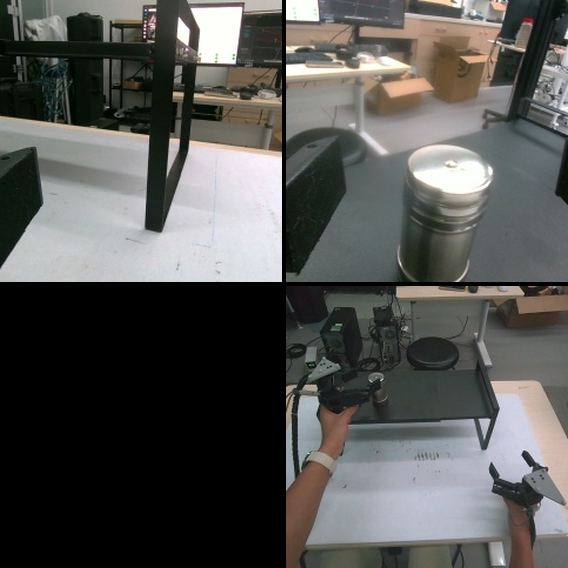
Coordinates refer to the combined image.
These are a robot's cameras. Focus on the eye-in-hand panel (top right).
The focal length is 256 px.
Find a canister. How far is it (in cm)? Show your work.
Location: (443, 214)
Edge pixels: (403, 209), (479, 220)
Apparent size = √((479 − 403)² + (220 − 209)²) = 77 px
True size ≈ 3.5 cm
Distance from the camera = focal length × true size / apparent size = 256 × 3.5 / 77 = 11.6 cm
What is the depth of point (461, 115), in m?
2.530
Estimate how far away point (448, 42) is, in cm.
278.3
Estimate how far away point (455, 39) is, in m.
2.816
